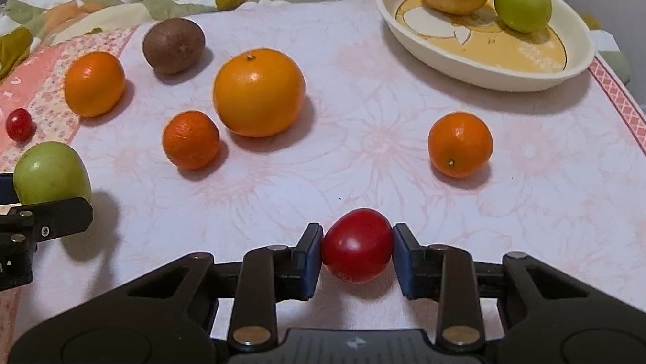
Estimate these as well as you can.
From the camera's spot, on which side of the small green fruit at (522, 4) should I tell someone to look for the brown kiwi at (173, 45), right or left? Left
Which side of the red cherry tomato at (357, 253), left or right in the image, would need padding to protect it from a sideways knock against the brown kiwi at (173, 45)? Left
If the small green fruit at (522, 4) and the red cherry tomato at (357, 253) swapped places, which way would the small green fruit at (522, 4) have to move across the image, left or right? Left
